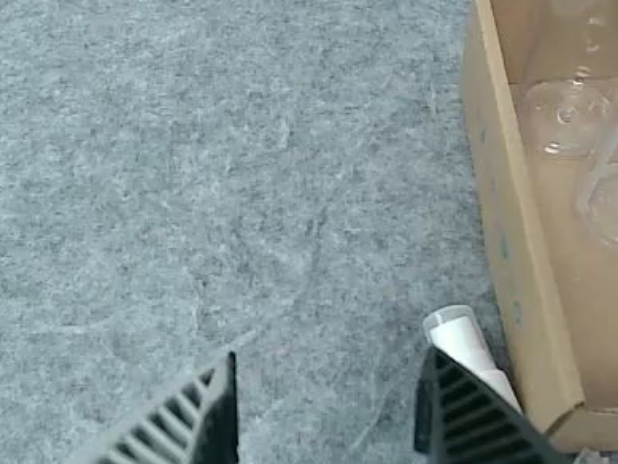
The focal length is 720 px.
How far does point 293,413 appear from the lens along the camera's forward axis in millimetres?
235

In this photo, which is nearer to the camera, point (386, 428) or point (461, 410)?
point (461, 410)

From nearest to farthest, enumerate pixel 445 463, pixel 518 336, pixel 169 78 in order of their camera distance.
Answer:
pixel 445 463 → pixel 518 336 → pixel 169 78

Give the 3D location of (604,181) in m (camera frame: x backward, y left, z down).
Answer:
(-0.273, -0.112, -0.019)

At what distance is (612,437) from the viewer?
8.07 inches

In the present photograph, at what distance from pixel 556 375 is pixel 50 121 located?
0.753 feet

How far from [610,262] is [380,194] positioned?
8.7 centimetres

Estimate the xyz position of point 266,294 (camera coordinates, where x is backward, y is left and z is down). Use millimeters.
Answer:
(-259, 16, 23)

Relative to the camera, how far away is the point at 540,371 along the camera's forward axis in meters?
0.202

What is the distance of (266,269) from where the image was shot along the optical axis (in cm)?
26.4

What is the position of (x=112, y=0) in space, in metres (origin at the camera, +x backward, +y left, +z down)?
(-0.345, 0.093, -0.109)

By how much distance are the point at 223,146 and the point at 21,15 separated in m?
0.129

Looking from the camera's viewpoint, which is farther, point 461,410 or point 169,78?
point 169,78

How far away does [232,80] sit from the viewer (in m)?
0.314

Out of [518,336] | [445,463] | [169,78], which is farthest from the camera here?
[169,78]

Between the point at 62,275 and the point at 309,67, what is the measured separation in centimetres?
13.5

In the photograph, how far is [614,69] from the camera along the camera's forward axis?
27.8 cm

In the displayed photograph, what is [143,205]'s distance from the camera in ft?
0.928

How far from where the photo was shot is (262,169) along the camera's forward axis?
28.8 centimetres

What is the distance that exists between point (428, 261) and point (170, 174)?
0.357 ft

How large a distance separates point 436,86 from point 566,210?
0.077 m

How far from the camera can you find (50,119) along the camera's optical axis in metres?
0.309

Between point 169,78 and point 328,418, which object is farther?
point 169,78
